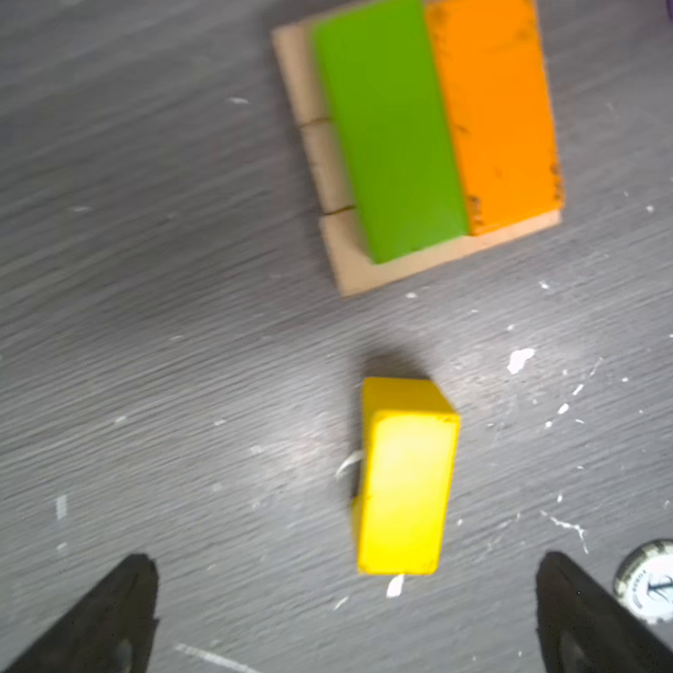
Prompt: In a list sorted by increasing x-coordinate, would an object exactly at the image centre come before or after the orange brick at pixel (x=492, y=102)?
Response: Before.

Prompt: Put a dot at the midpoint of the orange brick at pixel (x=492, y=102) and the green brick at pixel (x=388, y=127): is the orange brick at pixel (x=492, y=102) to the dot's left or right?
Response: Right.

Prompt: Sliding a ruler held flat across the picture from its bottom edge upward, which of the green brick at pixel (x=388, y=127) or the yellow brick at pixel (x=404, y=480) does the ruler reach first?
Response: The yellow brick.

